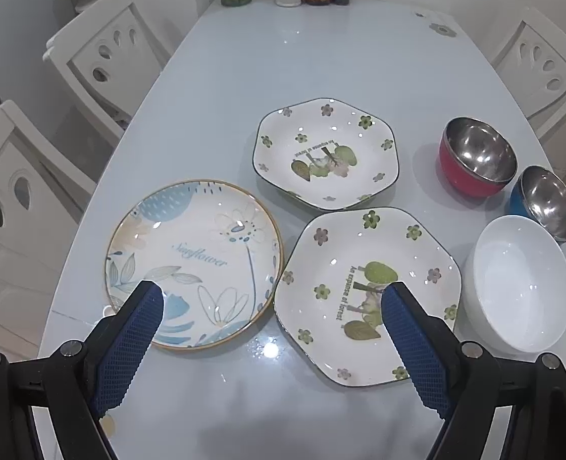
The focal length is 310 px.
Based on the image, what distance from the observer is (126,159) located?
415mm

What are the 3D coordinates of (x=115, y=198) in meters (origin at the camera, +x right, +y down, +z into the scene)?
(-0.227, -0.039, 0.380)

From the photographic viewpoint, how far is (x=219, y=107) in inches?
18.26

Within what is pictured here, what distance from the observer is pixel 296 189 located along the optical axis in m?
0.359

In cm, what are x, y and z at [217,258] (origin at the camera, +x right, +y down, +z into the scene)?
(-6.9, 3.1, 33.0)

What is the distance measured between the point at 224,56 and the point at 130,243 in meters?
0.427

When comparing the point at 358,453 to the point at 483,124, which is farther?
the point at 483,124

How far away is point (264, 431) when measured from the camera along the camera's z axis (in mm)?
249

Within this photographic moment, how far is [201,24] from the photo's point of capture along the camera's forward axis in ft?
2.098

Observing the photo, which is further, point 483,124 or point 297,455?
point 483,124

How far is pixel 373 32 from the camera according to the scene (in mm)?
604

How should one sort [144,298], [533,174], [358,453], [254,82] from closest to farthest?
[144,298]
[358,453]
[533,174]
[254,82]

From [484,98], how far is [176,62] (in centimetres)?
63.5

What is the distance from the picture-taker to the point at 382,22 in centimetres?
63.5

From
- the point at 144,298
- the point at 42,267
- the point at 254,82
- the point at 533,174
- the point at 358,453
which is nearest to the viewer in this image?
the point at 144,298

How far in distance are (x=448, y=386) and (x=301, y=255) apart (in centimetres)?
24.1

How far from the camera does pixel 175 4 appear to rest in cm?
61.9

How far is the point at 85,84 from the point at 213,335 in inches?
20.55

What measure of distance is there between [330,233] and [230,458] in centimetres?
25.0

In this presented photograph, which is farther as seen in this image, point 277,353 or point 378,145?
point 378,145

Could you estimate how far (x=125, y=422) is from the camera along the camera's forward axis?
0.808ft

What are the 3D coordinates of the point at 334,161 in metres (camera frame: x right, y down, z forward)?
(0.066, -0.086, 0.387)

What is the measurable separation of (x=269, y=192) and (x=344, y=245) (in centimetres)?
11.4
